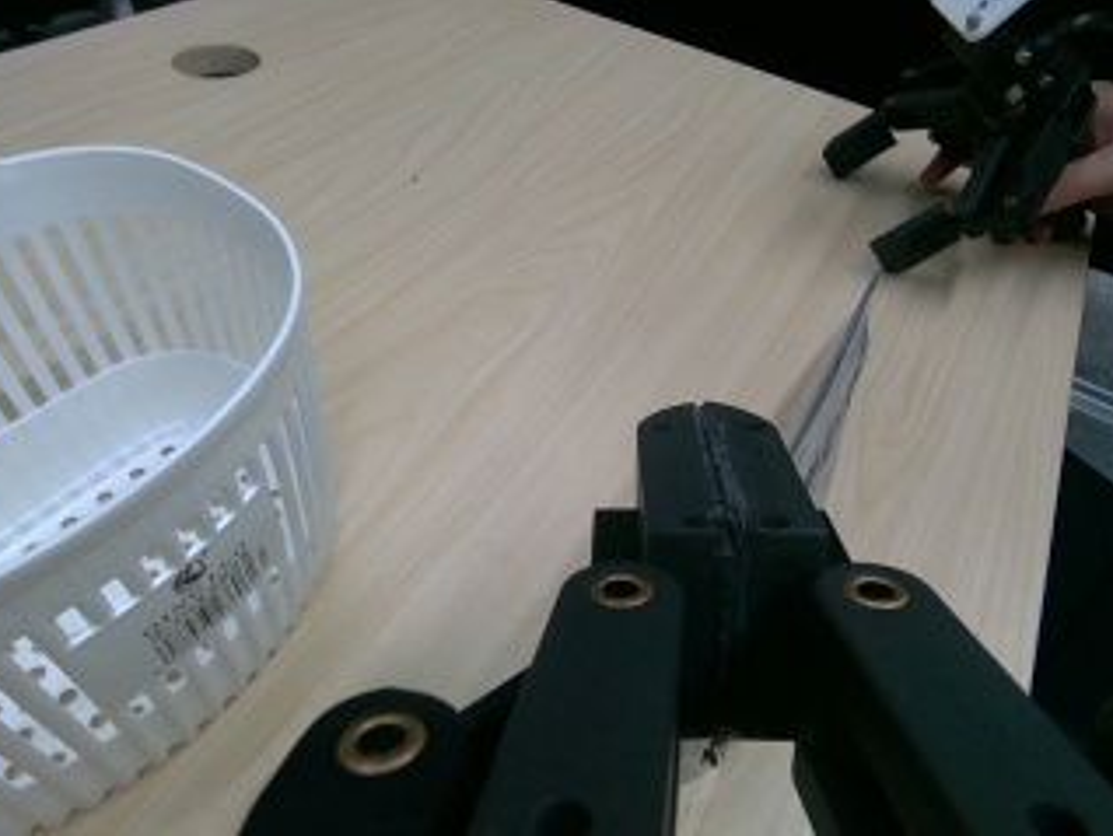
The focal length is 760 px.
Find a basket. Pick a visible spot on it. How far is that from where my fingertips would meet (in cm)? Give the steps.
Where the fingertips would meet: at (698, 467), depth ≈ 11.4 cm
Basket: at (110, 459), depth ≈ 25.1 cm
Ahead = object depth − fingertip depth = 25.1 − 11.4 = 13.7 cm
Right of the fingertips ≈ -18.4 cm
Down from the fingertips ≈ 0.7 cm
Distance = √(ahead² + right² + down²) = √(13.7² + (-18.4)² + 0.7²) = 23.0 cm
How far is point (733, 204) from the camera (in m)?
0.429
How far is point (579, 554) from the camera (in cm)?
25.9
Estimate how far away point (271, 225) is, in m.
0.192
